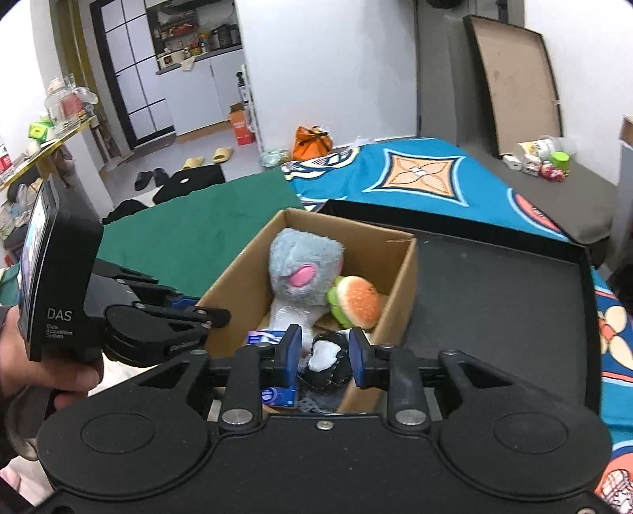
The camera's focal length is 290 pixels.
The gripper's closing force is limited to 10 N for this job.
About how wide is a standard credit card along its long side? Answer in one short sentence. A standard credit card is about 8.6 centimetres along its long side.
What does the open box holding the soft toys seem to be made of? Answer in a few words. Brown cardboard
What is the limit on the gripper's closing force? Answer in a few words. 10 N
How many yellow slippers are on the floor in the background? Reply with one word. Two
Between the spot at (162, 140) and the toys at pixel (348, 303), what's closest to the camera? The toys at pixel (348, 303) are nearer.
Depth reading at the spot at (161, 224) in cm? The camera is 54.5 cm from the spot at (161, 224).
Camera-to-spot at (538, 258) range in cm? Maybe 33.6 cm.
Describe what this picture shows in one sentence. A black hand-held gripper is held over an open box with soft toys and other items in it, next to a large black tray in a home with a kitchen area behind.
